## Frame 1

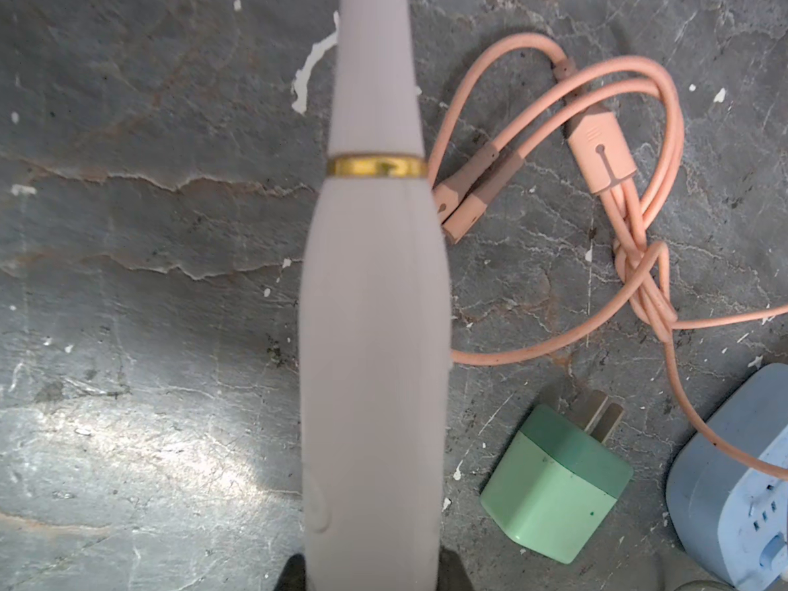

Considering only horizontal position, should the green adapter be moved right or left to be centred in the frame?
left
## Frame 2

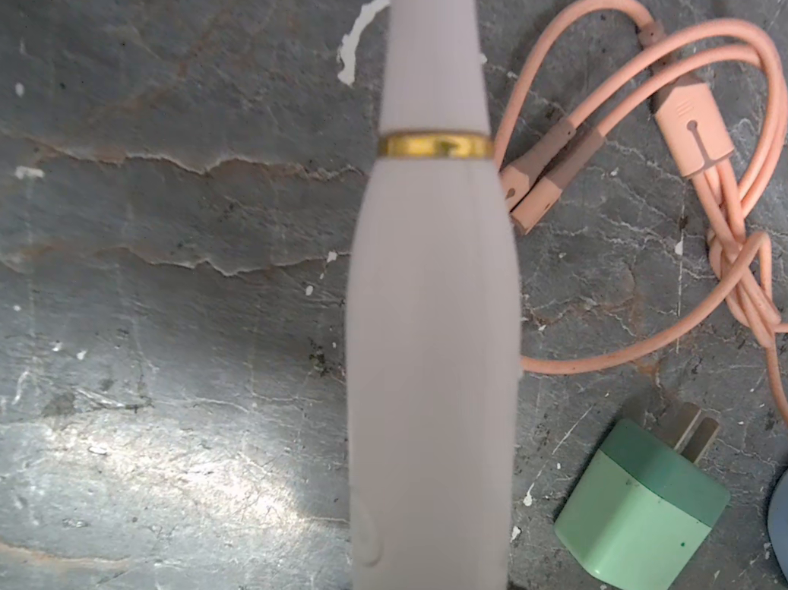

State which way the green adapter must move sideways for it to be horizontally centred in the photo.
left
